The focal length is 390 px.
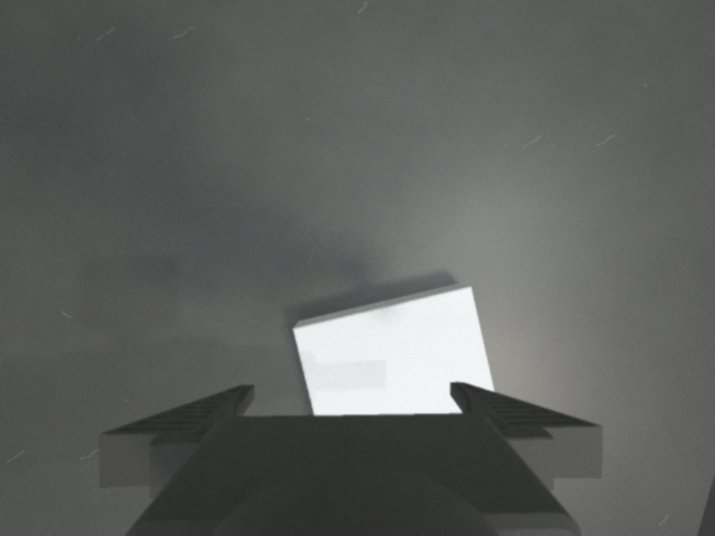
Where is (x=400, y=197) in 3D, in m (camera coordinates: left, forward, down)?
(-0.027, 0.244, -0.044)

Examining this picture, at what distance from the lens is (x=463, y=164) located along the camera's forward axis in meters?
0.244

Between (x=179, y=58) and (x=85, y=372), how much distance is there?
20.1 centimetres

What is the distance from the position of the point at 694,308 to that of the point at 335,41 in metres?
0.279

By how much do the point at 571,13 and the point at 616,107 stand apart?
0.208ft

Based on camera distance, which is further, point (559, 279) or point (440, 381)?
point (559, 279)

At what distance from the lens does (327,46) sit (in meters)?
0.239

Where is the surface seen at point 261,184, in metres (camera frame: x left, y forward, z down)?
(0.059, 0.242, -0.051)

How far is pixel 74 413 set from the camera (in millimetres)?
246

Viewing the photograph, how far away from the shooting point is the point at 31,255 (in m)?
0.241

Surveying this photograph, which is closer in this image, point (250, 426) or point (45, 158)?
point (250, 426)

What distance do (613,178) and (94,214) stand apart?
1.054 ft

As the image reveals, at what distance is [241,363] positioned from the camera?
24.6 centimetres

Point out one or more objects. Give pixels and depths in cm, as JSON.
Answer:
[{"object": "box", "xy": [394, 354], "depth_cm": 22.2}]

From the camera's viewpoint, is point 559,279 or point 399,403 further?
point 559,279

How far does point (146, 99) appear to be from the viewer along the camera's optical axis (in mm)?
238

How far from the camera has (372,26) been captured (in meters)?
0.239

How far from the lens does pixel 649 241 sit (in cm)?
24.8
